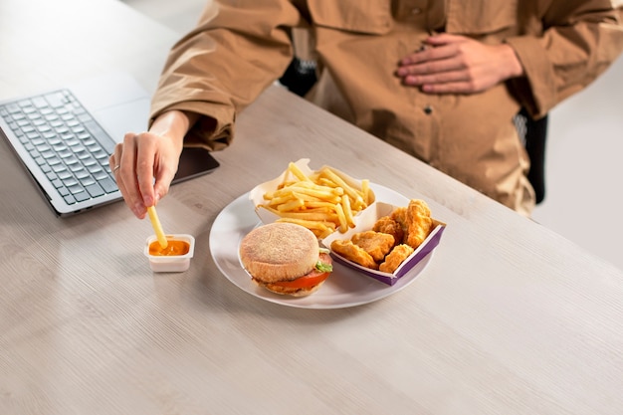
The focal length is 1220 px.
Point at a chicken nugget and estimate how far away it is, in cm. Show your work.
Pixel: (418, 222)
Endpoints: (414, 248), (420, 199)
Size in the image = sqrt((420 - 414)^2 + (248 - 199)^2) = 49 px
Real size ≈ 6.0 cm
Depth = focal length * real size / size in the image = 1220 * 6.0 / 49 = 149.4 cm
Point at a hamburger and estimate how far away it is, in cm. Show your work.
Pixel: (285, 259)
Endpoints: (241, 242), (328, 275)
Size in the image = sqrt((328 - 241)^2 + (275 - 242)^2) = 93 px
Real size ≈ 10.9 cm
Depth = focal length * real size / size in the image = 1220 * 10.9 / 93 = 143.0 cm
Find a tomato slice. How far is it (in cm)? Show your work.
Pixel: (307, 279)
Endpoints: (272, 285), (330, 262)
Size in the image = sqrt((330 - 272)^2 + (285 - 262)^2) = 62 px
Real size ≈ 7.3 cm
Depth = focal length * real size / size in the image = 1220 * 7.3 / 62 = 143.6 cm
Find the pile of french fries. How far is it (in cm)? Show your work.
Pixel: (318, 200)
Endpoints: (264, 197), (372, 201)
Size in the image = sqrt((372 - 264)^2 + (201 - 197)^2) = 108 px
Real size ≈ 13.5 cm
Depth = focal length * real size / size in the image = 1220 * 13.5 / 108 = 152.5 cm
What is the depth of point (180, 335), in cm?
140.0
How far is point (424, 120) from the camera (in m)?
1.881
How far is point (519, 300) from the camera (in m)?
1.456
